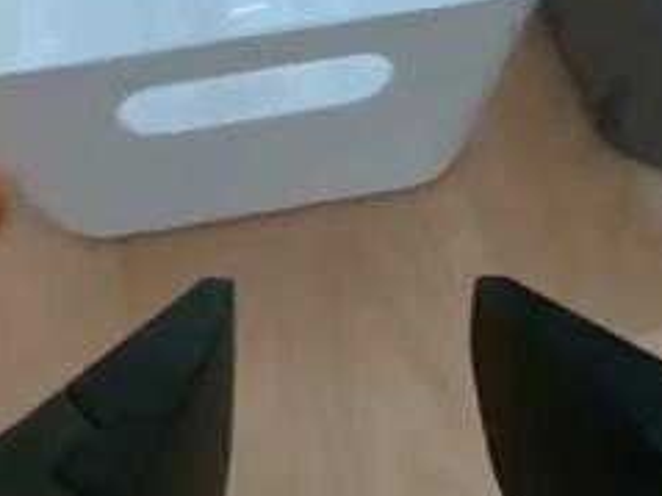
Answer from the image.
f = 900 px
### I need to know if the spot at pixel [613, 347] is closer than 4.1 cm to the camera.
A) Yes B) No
B

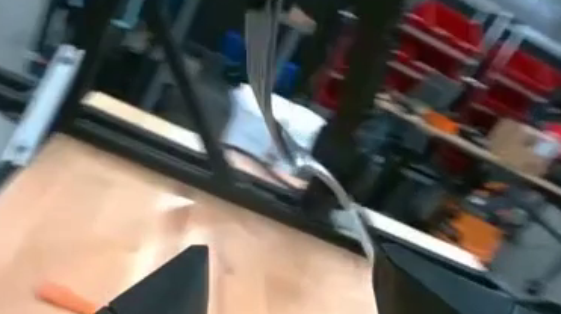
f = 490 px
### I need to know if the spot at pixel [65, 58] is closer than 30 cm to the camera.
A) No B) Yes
A

